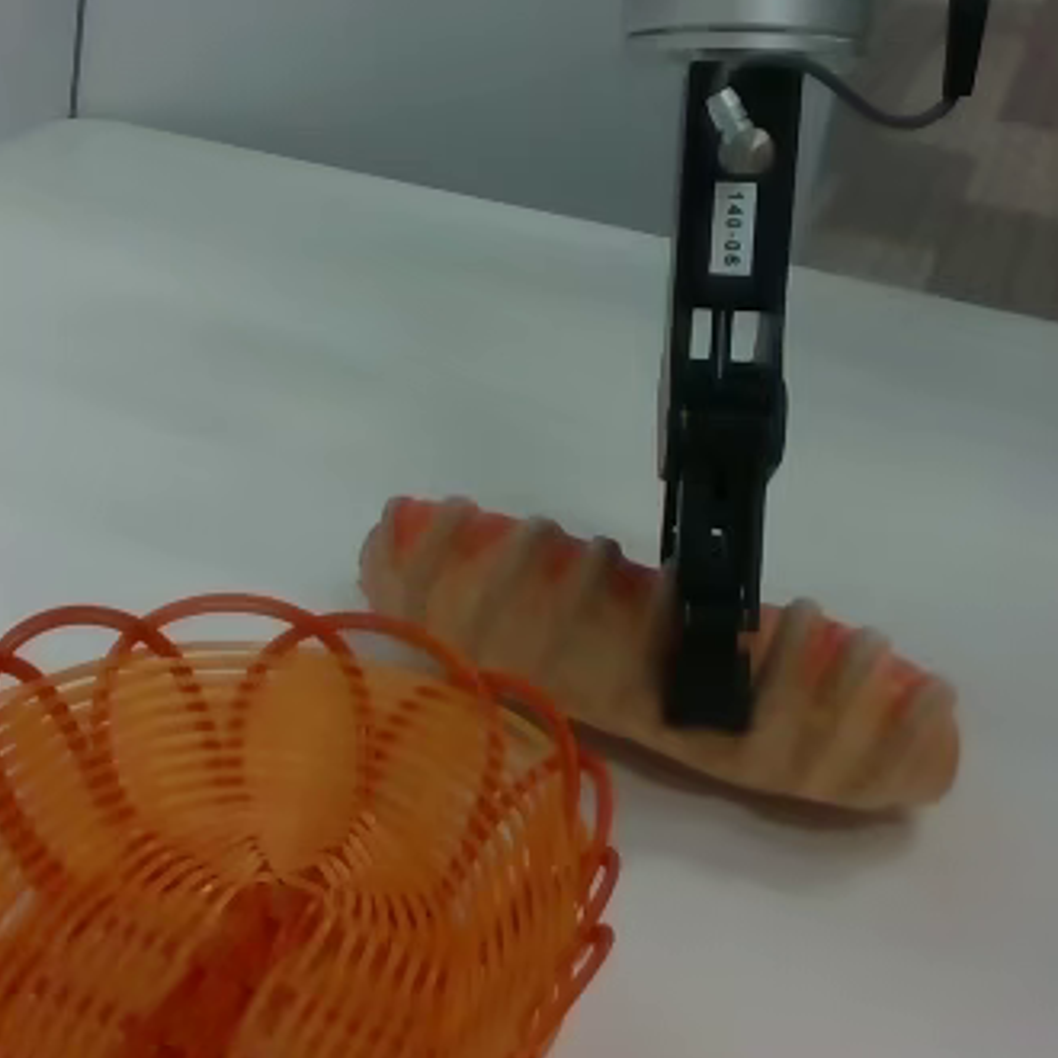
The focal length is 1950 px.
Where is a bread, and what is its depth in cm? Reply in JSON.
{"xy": [854, 729], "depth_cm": 40.6}
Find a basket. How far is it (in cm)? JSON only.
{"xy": [229, 892], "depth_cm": 35.4}
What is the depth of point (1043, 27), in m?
3.685
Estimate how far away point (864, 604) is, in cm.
51.8
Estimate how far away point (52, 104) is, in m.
0.866
